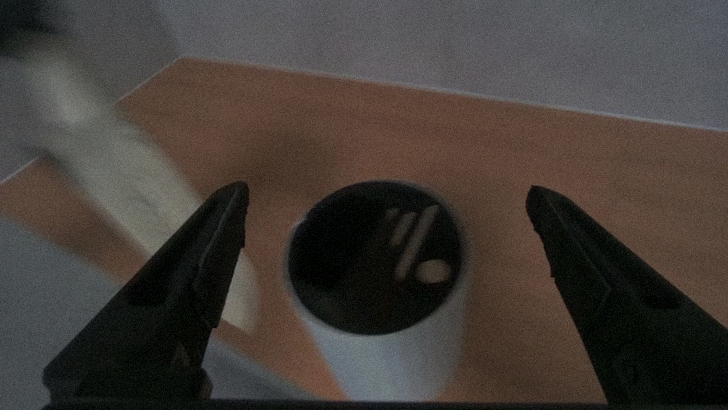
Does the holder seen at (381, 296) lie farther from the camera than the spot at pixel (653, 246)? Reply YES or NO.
NO

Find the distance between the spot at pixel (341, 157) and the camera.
731mm

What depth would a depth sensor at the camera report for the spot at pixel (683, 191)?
557mm

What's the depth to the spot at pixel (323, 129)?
809mm

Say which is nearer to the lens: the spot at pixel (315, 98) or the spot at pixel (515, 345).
the spot at pixel (515, 345)

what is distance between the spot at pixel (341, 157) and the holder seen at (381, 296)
480mm

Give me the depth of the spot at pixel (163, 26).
1005mm

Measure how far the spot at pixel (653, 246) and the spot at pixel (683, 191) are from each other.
128mm

